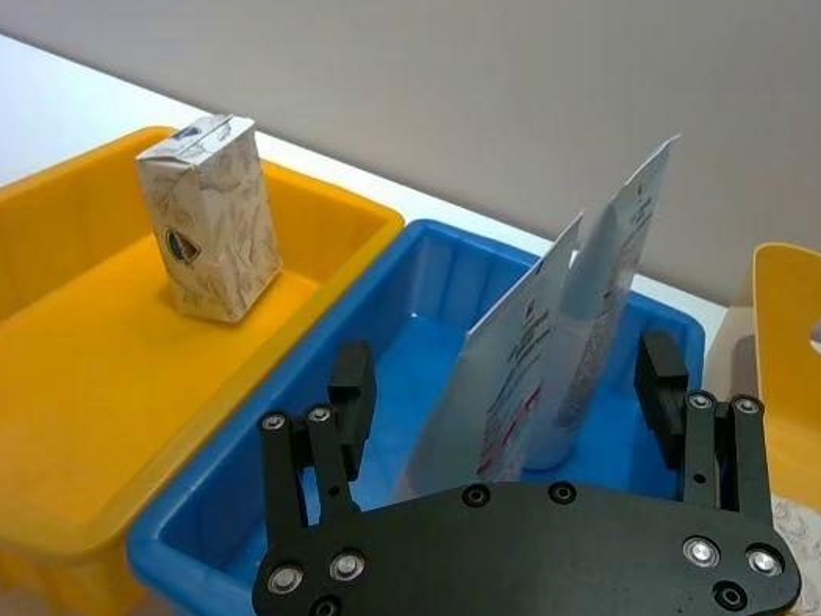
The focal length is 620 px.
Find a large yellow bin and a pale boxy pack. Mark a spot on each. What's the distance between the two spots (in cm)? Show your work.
Large yellow bin: pixel (105, 385), depth ≈ 30.6 cm
Pale boxy pack: pixel (199, 177), depth ≈ 28.2 cm
Gap across the image ≈ 11.6 cm
Depth gap = 30.6 - 28.2 = 2.4 cm
Total distance = √(gap across the image² + depth gap²) = √(11.6² + 2.4²) = 11.8 cm
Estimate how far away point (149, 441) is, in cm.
29.2
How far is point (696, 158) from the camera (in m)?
0.450
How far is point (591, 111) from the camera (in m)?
0.458
